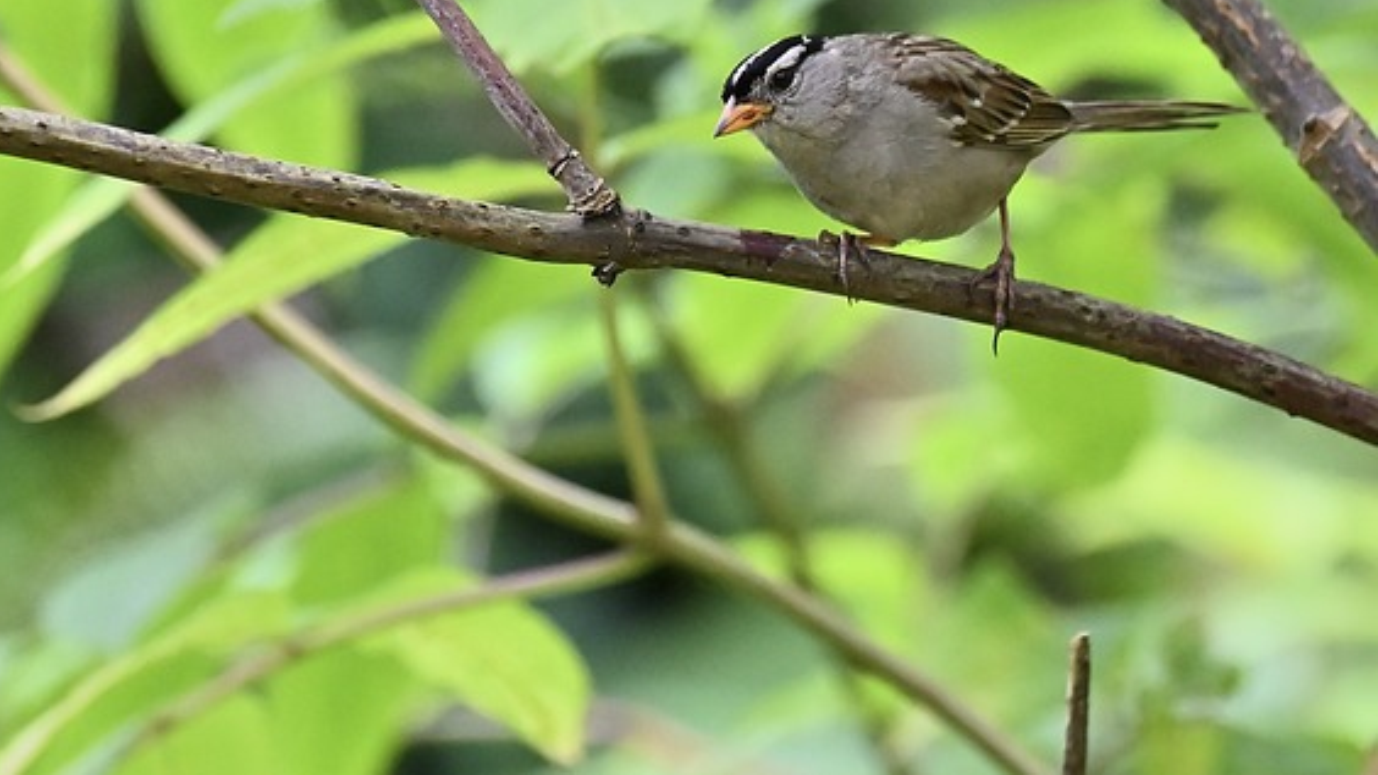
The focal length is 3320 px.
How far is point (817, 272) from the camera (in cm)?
77.6
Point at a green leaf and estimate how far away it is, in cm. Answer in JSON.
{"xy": [8, 184], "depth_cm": 107.9}
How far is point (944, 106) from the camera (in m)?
1.081
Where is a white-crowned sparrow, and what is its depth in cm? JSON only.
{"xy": [917, 135], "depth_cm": 107.4}
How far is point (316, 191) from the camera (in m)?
0.744
